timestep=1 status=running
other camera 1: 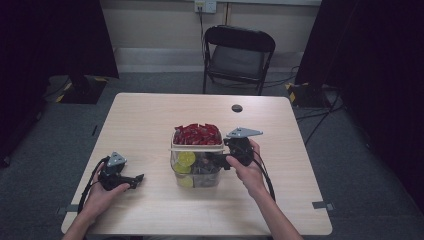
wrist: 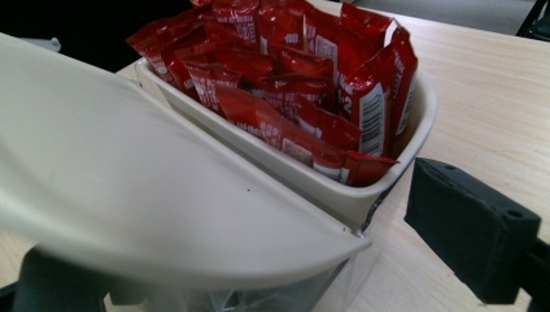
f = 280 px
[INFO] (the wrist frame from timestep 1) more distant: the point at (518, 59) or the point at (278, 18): the point at (518, 59)
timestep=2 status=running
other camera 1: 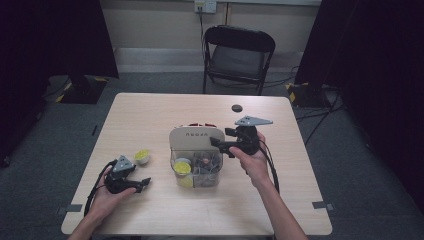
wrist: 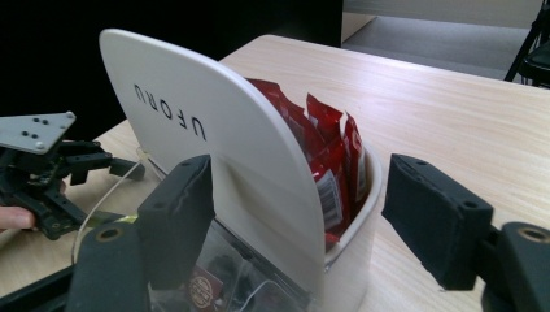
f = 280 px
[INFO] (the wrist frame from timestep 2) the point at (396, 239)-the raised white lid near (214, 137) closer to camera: the raised white lid near (214, 137)
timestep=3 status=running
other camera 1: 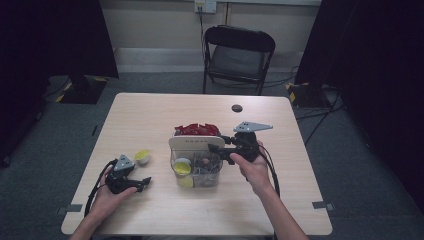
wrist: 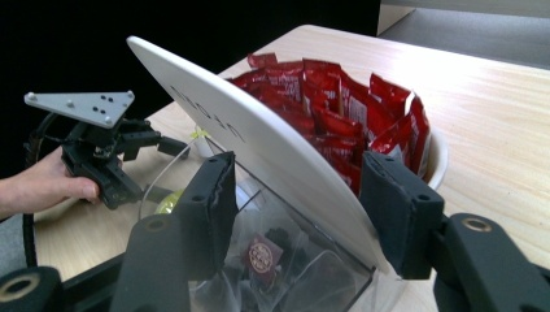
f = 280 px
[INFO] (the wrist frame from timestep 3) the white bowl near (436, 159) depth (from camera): 13.6 centimetres
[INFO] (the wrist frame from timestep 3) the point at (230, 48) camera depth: 93.8 centimetres
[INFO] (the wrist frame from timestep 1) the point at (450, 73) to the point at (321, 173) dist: 30.5 centimetres
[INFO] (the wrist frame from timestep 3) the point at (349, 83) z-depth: 16.3 centimetres
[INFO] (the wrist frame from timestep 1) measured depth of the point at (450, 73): 31.8 centimetres
